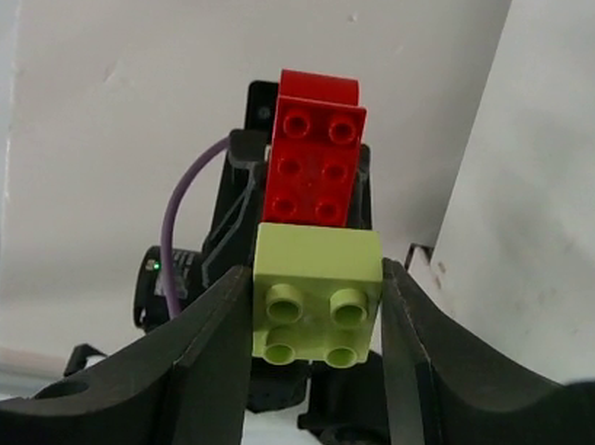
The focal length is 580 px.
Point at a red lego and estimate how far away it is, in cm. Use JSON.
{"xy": [317, 134], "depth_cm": 20.7}
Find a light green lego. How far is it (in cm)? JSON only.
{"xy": [314, 275], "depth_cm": 13.3}
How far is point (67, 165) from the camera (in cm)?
71.1
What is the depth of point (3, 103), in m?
0.732
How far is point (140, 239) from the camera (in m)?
0.754
